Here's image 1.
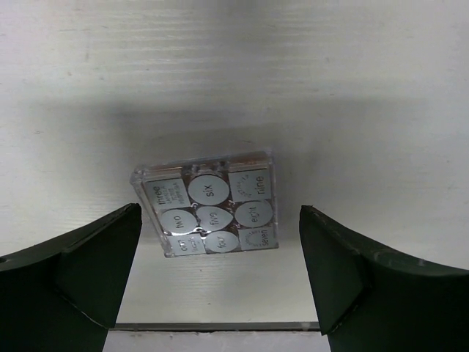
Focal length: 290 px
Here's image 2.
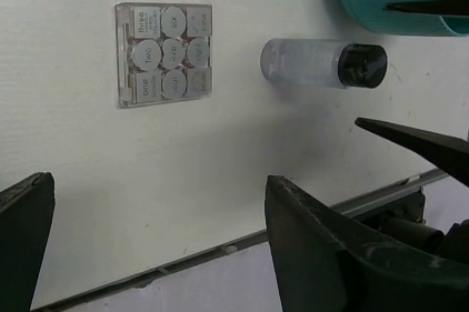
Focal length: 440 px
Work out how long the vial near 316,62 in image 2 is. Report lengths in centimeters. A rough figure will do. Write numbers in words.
ten centimetres
